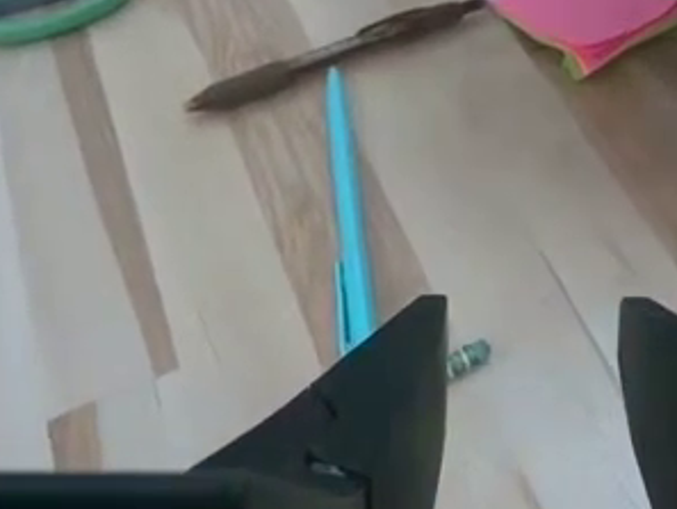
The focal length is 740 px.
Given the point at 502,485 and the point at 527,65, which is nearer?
the point at 502,485

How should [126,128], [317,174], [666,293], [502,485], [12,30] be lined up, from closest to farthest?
[502,485]
[666,293]
[317,174]
[126,128]
[12,30]

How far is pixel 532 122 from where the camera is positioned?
0.30 m

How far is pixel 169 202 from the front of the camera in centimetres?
30.4

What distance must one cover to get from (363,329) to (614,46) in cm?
16.4

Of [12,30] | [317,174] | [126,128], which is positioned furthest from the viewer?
[12,30]

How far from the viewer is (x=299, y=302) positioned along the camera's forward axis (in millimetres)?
275

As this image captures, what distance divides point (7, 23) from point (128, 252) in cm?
14.6

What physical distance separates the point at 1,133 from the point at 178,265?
106mm

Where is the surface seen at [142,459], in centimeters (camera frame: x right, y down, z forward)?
(-6.1, 6.5, 25.5)

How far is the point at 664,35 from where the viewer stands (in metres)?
0.32

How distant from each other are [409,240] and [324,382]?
207 mm

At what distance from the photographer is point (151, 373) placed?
26.9 cm

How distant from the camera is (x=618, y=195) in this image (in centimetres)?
28.1

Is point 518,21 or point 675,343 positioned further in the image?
point 518,21

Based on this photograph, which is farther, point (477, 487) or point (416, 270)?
point (416, 270)

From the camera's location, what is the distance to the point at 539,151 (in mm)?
295

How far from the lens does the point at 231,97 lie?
0.32m

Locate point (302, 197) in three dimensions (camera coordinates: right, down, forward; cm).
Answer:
(-1.3, -2.3, 29.8)

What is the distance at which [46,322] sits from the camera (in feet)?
0.93

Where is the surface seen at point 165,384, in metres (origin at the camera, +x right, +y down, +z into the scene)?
(-0.057, 0.043, 0.267)

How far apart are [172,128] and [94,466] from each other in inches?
5.40

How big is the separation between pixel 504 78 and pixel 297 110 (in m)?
0.09
